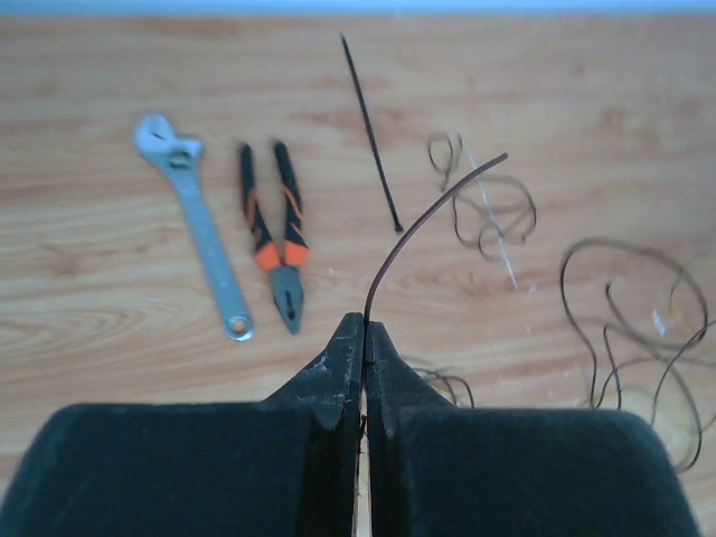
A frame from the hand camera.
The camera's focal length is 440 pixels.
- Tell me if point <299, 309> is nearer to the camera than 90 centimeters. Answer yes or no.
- yes
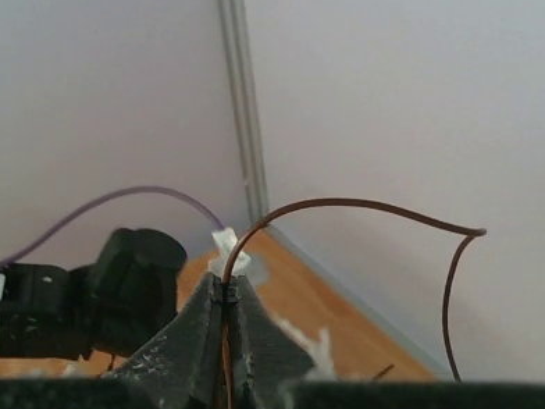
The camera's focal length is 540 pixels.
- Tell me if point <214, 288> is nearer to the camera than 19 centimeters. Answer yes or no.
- yes
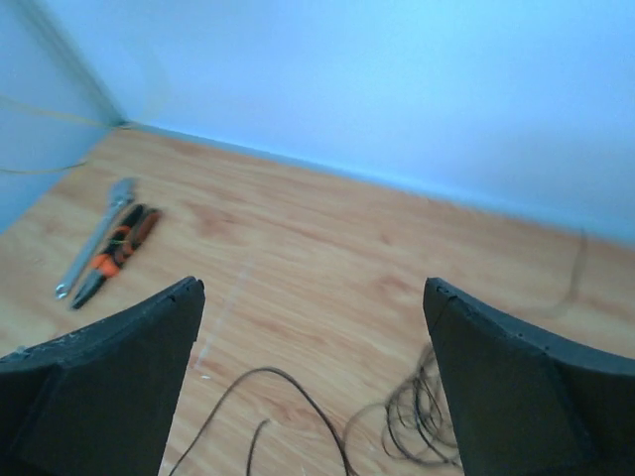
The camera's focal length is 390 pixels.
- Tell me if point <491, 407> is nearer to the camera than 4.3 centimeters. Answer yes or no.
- no
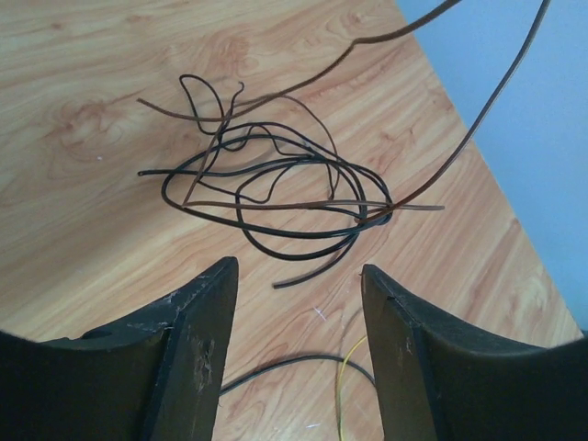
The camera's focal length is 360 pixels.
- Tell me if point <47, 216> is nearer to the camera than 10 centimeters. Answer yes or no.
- no
